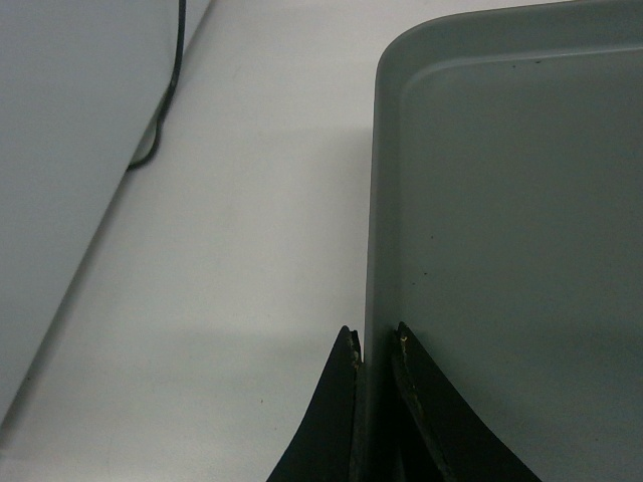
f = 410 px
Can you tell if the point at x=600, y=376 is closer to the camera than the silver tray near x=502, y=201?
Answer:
Yes
